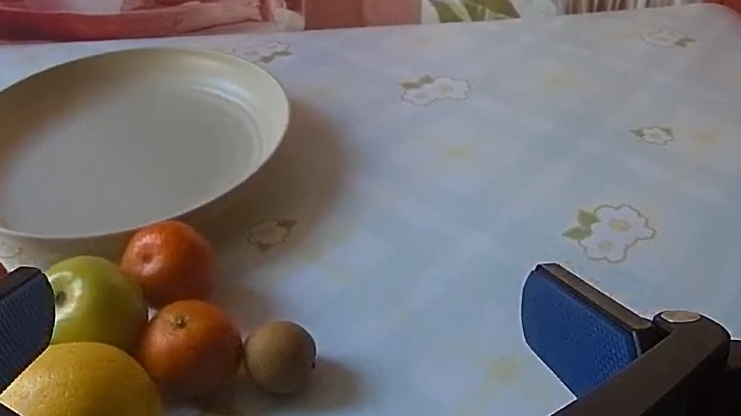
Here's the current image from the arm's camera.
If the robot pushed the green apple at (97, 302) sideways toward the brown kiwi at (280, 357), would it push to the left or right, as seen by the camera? Right.
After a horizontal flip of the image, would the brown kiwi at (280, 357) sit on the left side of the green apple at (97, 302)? Yes.
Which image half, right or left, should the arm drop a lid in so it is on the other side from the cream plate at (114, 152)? Right.
